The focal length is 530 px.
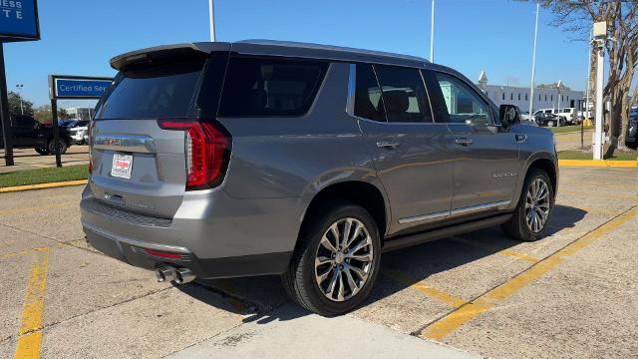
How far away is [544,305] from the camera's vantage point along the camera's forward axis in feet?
13.3

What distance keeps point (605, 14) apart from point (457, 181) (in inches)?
588

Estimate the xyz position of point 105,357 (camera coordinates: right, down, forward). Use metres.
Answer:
(-1.33, 1.11, 3.31)

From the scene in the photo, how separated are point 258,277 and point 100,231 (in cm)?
149

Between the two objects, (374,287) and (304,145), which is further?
(374,287)

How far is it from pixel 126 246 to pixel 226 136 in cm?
105

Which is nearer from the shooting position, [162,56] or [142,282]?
[162,56]

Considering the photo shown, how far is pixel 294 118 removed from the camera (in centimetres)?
363

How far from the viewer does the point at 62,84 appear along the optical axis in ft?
52.1

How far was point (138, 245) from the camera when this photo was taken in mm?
3447

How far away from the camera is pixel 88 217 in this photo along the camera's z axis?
13.2 ft

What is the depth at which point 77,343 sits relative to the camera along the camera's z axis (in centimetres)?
351

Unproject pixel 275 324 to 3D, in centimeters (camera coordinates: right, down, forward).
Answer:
(-31, 103, 379)

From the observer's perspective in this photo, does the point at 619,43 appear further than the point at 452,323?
Yes

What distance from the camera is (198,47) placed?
3.44 metres

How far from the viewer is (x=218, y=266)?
333 cm

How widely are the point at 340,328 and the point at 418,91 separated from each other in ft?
7.19

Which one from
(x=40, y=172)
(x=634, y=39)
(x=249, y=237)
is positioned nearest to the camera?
(x=249, y=237)

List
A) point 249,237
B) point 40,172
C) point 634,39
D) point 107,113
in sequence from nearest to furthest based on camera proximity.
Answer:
1. point 249,237
2. point 107,113
3. point 40,172
4. point 634,39

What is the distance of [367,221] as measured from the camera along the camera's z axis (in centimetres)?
404

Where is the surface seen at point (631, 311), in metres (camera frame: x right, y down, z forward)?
(2.30, 0.97, 3.92)

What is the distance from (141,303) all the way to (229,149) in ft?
5.68

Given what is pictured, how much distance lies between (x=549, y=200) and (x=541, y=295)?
2324mm
